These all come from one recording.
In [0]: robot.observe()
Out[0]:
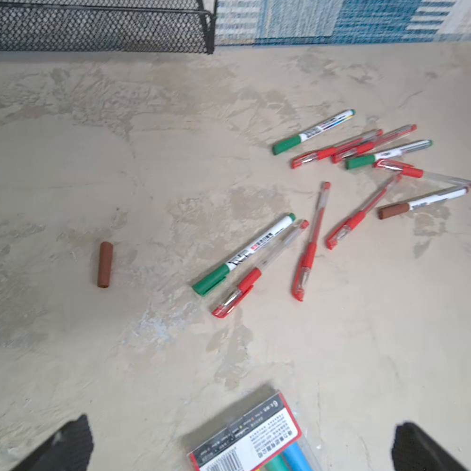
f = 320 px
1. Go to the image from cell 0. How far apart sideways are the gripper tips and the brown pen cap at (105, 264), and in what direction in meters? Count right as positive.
-0.130
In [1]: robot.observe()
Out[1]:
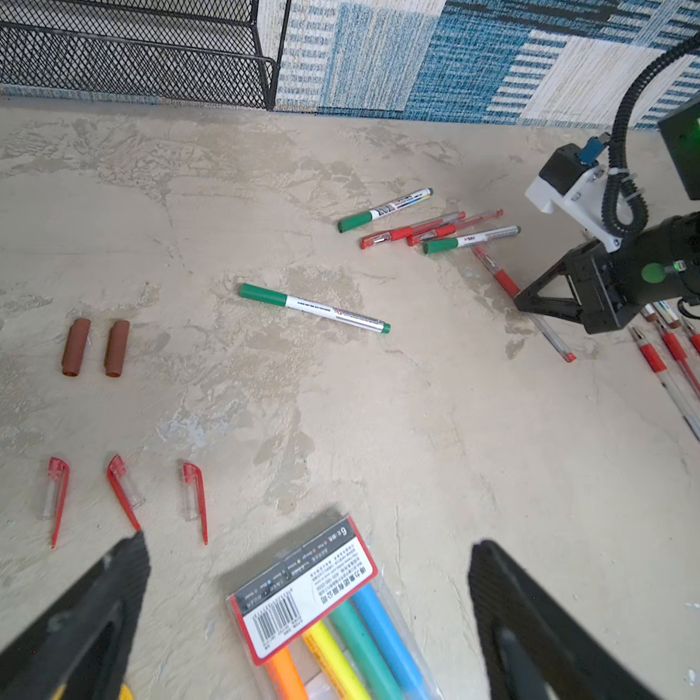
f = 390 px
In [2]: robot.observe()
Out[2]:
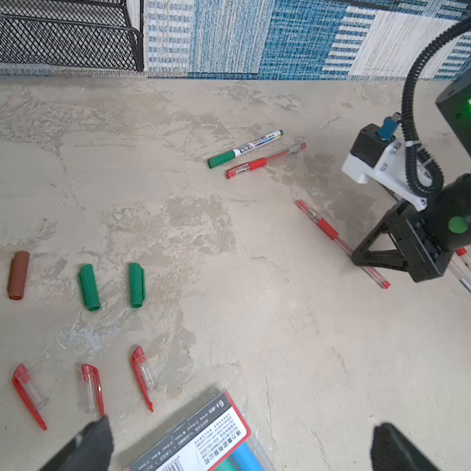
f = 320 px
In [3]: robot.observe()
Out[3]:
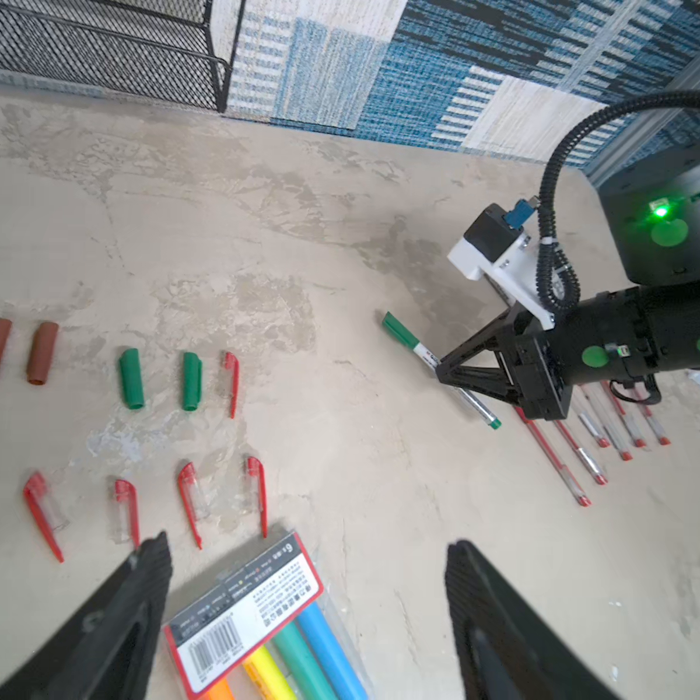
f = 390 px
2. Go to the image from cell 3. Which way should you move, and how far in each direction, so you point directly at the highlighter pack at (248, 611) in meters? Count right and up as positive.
-0.033, -0.154
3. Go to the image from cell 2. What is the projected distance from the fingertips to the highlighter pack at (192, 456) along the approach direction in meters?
0.093
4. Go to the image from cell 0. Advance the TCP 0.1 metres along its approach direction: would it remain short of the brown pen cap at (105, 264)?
yes
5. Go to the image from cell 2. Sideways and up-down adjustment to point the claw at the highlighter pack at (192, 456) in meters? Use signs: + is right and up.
-0.035, -0.147
